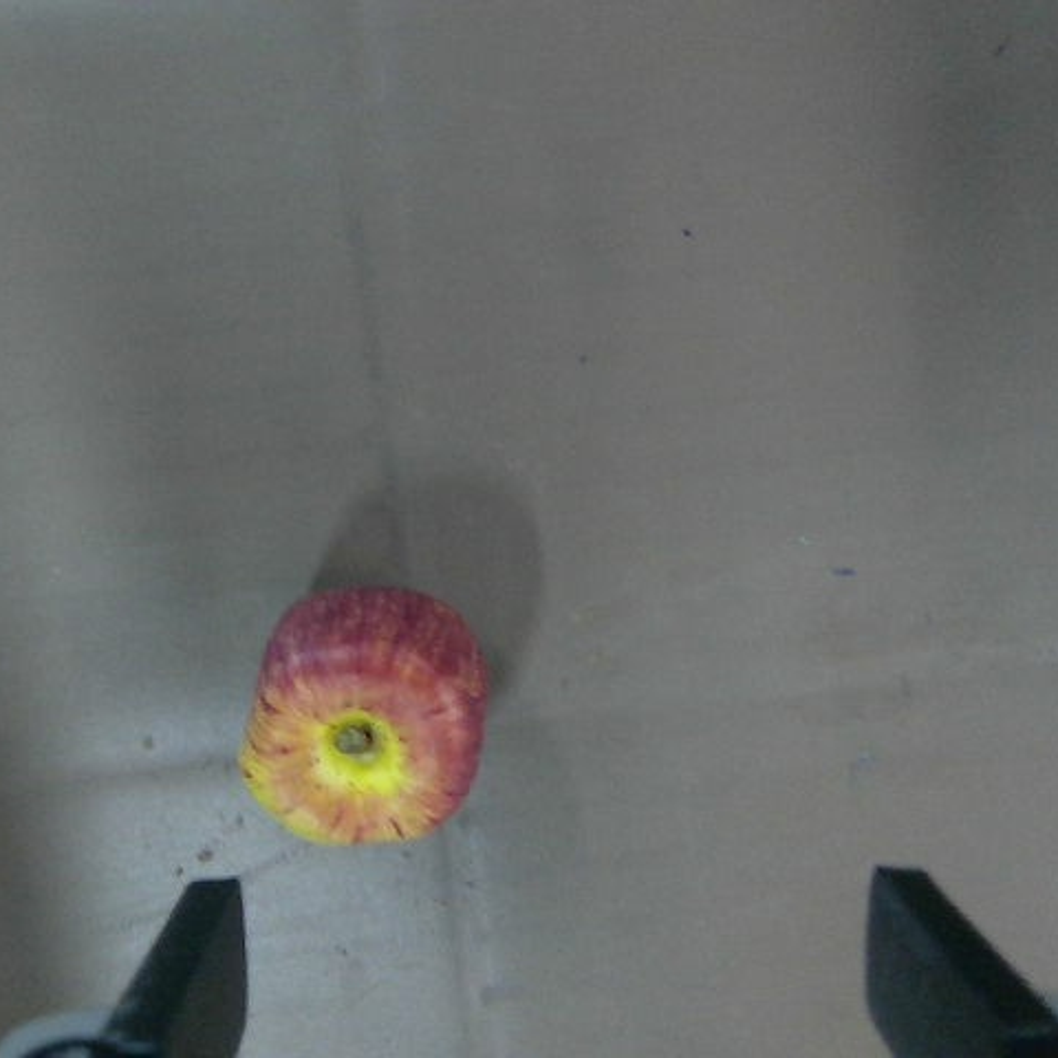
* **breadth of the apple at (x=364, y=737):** 58 mm
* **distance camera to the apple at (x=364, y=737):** 257 mm
